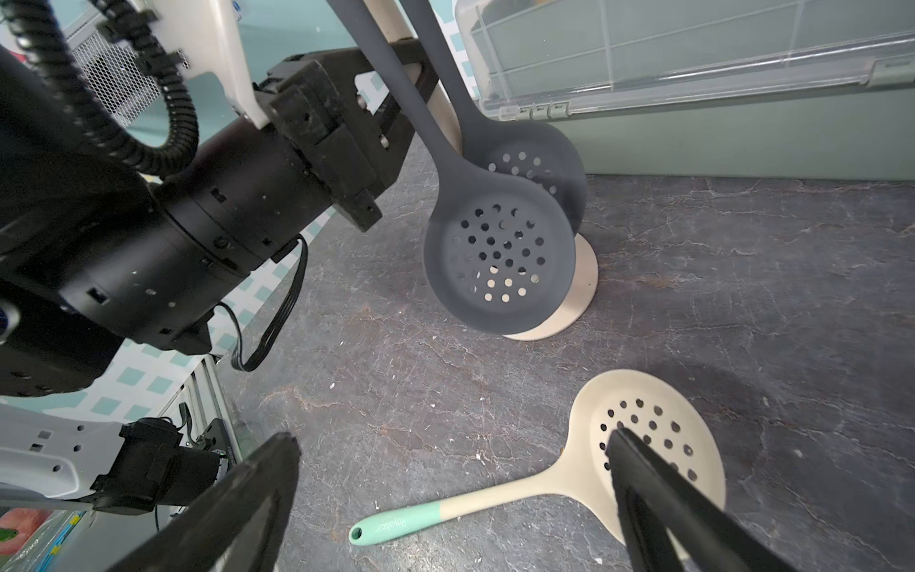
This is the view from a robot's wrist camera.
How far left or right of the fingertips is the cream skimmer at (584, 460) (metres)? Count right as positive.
0.101

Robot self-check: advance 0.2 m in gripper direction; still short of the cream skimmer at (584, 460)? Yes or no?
No.

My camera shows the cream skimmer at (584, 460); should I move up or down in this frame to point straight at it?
down

